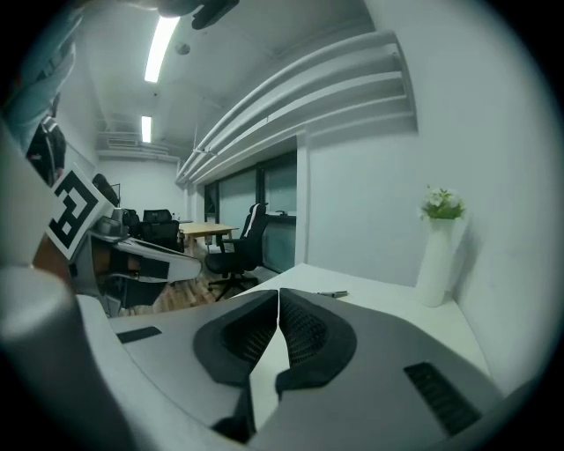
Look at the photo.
Prompt: In this picture, how far from the camera is the spot at (x=202, y=259)? Reply in plain English.
Response: The spot at (x=202, y=259) sits 2.45 m from the camera.

Prompt: Does the spot at (x=374, y=305) lie beyond 0.2 m of the camera? True or false?
Response: true

Prompt: In terms of distance from the camera, by what margin does the spot at (x=275, y=226) exceed the spot at (x=364, y=234)? Reply in plain English.
Response: The range offset of the spot at (x=275, y=226) beyond the spot at (x=364, y=234) is 0.99 m.

Prompt: How much distance separates the camera from the spot at (x=237, y=221)? Reply in plain English.
Response: In camera coordinates, the spot at (x=237, y=221) has a depth of 2.58 m.

Prompt: i need the depth for the spot at (x=160, y=174)
Reply in plain English.
Response: Seen from the camera, the spot at (x=160, y=174) lies at a depth of 3.16 m.

